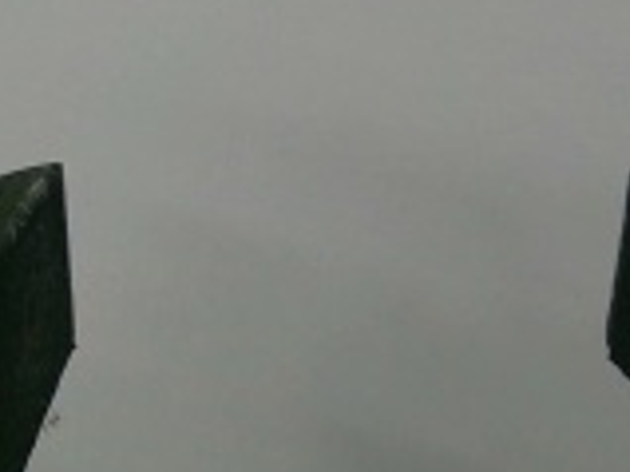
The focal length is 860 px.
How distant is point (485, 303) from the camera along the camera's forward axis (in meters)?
0.16

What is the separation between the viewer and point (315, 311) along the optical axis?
0.508 feet

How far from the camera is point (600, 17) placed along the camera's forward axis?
0.21 meters

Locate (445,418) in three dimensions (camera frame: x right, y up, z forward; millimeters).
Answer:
(21, -29, 144)

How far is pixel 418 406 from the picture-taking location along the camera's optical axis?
0.14 metres

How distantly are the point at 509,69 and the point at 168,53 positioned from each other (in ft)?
0.25

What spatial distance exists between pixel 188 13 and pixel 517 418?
120mm

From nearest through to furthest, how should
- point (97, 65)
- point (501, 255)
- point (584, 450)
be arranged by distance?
point (584, 450) → point (501, 255) → point (97, 65)

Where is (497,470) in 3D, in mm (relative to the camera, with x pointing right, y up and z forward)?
(28, -36, 139)

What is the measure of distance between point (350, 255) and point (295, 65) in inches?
2.10

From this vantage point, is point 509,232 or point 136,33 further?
point 136,33

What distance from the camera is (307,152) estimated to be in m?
0.18

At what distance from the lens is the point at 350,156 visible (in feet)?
0.58

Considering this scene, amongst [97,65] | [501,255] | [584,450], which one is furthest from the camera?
[97,65]

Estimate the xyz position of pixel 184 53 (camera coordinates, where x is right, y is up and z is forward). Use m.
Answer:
(-0.030, 0.042, 0.195)

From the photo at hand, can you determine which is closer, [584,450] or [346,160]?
[584,450]

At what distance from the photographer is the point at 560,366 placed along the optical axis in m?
0.15

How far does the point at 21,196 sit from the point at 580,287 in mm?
108

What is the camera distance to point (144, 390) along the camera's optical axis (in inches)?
5.68

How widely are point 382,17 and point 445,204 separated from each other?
2.25 inches

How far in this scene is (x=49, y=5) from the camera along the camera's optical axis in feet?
0.67

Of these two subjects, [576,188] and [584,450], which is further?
[576,188]

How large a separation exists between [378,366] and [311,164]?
47mm
